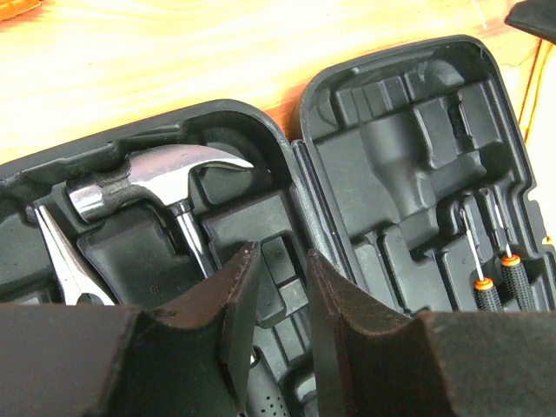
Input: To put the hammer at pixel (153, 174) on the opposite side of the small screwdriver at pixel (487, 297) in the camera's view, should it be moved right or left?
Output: right
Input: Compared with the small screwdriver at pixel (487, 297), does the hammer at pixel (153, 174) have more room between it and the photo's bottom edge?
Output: yes
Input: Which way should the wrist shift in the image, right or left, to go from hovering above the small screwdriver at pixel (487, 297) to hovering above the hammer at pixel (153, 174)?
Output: left
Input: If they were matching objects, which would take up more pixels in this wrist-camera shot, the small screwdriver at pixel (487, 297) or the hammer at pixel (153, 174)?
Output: the hammer
